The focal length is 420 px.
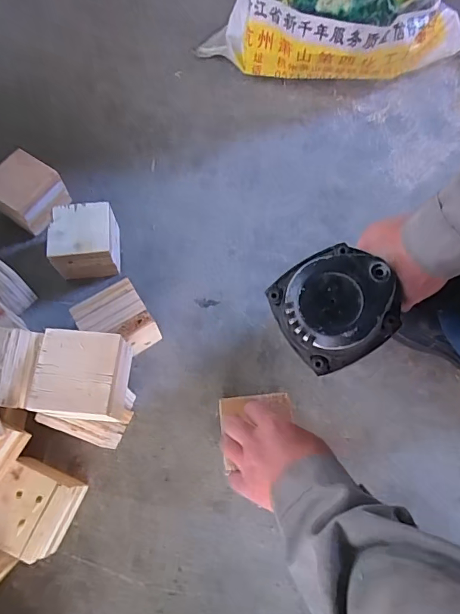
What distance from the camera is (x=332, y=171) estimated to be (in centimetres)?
78.7

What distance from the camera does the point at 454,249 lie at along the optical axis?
0.367m

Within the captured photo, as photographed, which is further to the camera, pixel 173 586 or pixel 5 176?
pixel 5 176

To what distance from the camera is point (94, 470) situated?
59.5cm

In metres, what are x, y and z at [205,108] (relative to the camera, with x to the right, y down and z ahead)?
(-0.048, -0.396, 0.845)

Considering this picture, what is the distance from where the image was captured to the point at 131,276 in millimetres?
699

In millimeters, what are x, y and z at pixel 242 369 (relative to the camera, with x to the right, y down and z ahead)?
(20, 96, 655)

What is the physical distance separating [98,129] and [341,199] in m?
0.485

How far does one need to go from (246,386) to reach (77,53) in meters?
0.950

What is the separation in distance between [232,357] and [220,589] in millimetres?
308

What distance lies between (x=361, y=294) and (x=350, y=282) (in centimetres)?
1.5

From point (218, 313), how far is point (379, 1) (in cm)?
55.7

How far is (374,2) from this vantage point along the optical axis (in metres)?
0.673

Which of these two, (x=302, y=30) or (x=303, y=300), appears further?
(x=302, y=30)

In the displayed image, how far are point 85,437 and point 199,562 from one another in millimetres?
227

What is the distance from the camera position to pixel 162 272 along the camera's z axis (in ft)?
2.333

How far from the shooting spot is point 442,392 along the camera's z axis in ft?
2.107

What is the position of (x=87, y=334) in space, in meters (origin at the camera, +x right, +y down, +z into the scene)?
(-0.163, 0.032, 0.485)

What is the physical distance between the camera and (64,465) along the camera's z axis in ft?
1.941

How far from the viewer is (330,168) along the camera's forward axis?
2.591ft

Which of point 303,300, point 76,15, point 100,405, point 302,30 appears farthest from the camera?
point 76,15

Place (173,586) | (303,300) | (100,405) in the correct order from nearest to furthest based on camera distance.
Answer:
(303,300), (100,405), (173,586)

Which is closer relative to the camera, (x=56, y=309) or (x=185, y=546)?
(x=185, y=546)
